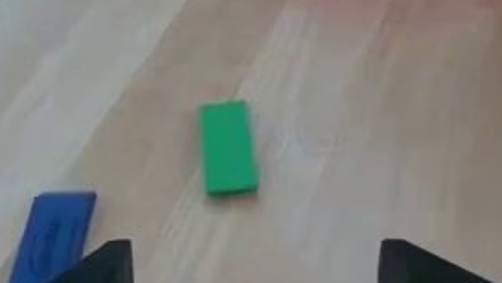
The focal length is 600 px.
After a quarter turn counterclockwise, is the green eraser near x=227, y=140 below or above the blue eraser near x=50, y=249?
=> above
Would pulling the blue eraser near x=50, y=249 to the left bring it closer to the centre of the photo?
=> no
